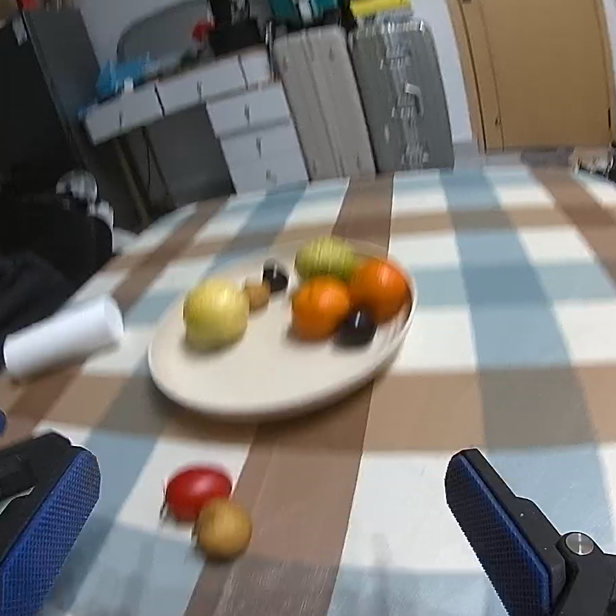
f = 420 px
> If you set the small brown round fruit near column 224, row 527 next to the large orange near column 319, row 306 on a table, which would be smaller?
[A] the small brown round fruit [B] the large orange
A
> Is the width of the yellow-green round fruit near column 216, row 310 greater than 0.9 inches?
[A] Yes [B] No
A
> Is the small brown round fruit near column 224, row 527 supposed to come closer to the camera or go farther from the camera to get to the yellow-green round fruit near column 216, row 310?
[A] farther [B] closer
A
